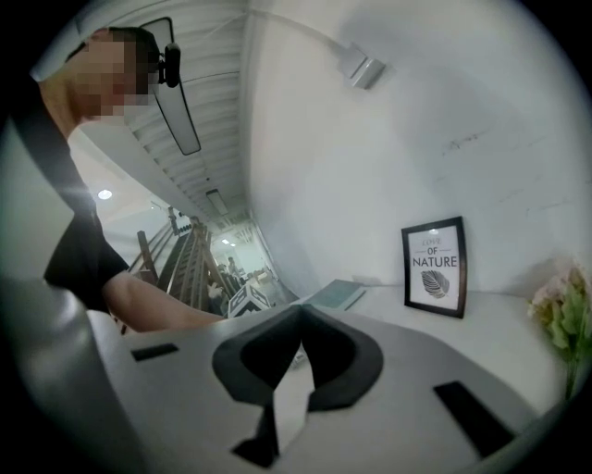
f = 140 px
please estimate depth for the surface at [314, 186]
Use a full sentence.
The distance from the camera to the surface at [314, 186] is 0.630 meters.
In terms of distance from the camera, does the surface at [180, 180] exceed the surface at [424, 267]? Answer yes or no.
Yes
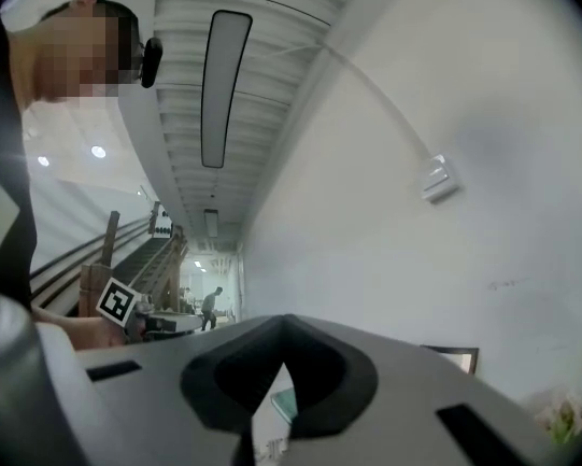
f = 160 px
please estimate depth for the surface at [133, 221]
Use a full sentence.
The distance from the camera to the surface at [133, 221] is 3.135 meters.
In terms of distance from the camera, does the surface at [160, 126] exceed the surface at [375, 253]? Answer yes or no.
Yes
